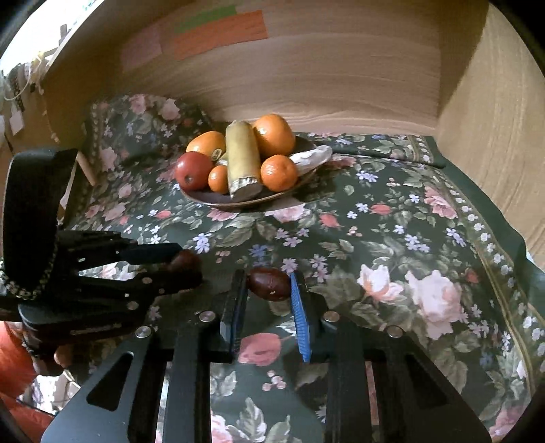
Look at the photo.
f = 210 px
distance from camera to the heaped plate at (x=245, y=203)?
20.7 centimeters.
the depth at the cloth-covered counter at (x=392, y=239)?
16.6 centimeters.
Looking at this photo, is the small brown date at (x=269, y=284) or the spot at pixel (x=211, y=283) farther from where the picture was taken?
The spot at pixel (x=211, y=283).
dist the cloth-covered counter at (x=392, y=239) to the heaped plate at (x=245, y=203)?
14.4 centimeters.
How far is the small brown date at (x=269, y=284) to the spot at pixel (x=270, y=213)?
11.3 centimeters.
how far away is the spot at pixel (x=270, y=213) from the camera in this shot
21.7 centimeters.
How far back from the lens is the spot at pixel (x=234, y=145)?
22.1 centimeters.
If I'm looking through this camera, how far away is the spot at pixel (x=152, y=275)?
12.7 centimeters.
